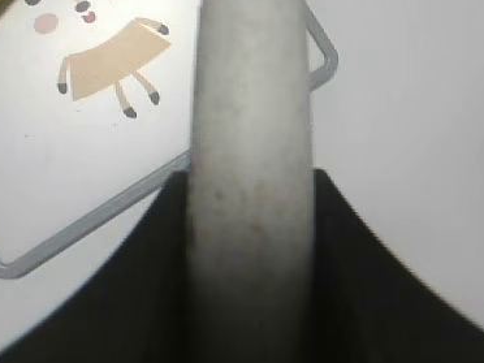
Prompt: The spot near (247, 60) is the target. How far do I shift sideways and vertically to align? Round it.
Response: 0 centimetres to the left and 4 centimetres up.

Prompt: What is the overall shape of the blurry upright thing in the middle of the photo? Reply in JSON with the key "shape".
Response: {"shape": "long and rounded, like a cylinder"}

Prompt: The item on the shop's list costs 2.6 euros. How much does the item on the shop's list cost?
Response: It costs 2.6 euros.

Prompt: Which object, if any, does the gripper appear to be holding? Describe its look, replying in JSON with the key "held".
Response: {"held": "a blurry pale grey object"}

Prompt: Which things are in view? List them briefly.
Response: dark gripper, pale grey object, grey-rimmed white panel with a cartoon, white surface

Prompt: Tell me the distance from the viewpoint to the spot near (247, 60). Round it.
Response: 9 centimetres.

